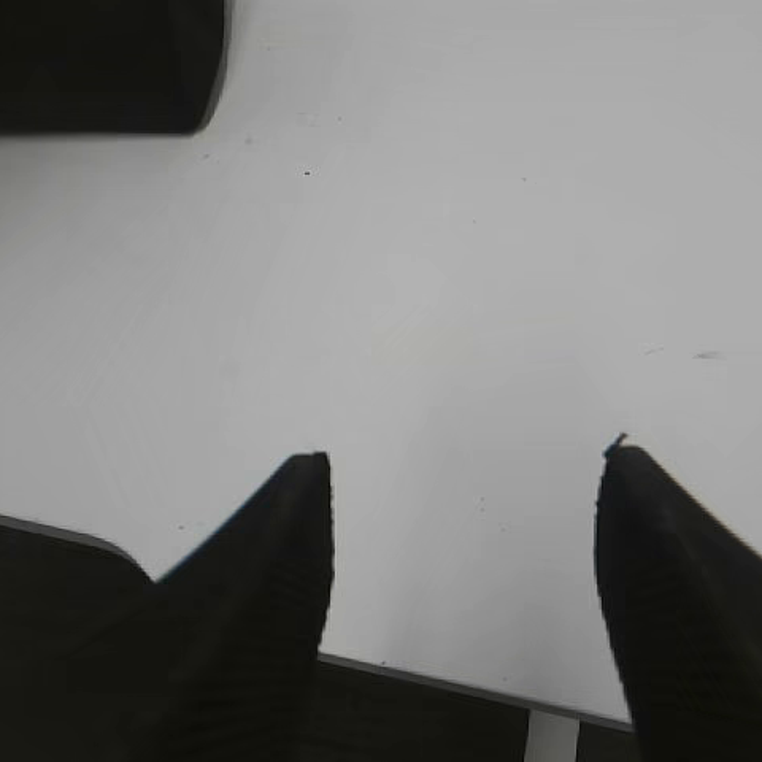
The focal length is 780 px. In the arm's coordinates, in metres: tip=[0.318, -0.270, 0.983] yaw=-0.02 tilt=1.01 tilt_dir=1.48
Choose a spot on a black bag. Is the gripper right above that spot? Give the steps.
Black bag: at (51, 64)
Going straight down, the gripper lands at: (405, 718)
Offset right in the image ≈ -0.186 m
Offset up in the image ≈ 0.296 m
Image right, in the arm's axes = (cos(yaw), sin(yaw)) = (cos(-0.02), sin(-0.02)) = (1.000, -0.020)
Image up, in the arm's axes = (-sin(yaw), cos(yaw)) = (0.020, 1.000)
Move = offset right × image right + offset up × image up = -0.186 × (1.000, -0.020) + 0.296 × (0.020, 1.000) = (-0.180, 0.300) m
Target = tip + move = (0.318, -0.270) + (-0.180, 0.300) = (0.138, 0.030) m
Distance to move = √((-0.180)² + 0.300²) = 0.350 m
Lined up (within 0.02 m)? 0.350 ≥ 0.02, so no
